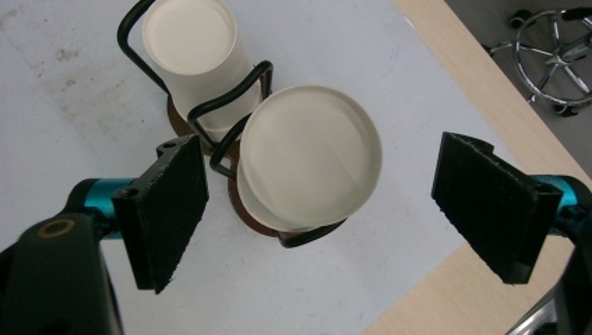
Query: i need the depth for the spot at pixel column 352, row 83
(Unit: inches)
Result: 13.2 in
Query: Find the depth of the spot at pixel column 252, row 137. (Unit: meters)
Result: 0.112 m
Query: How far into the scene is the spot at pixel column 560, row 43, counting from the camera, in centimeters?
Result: 107.2 cm
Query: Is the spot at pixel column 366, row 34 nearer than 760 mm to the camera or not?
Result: Yep
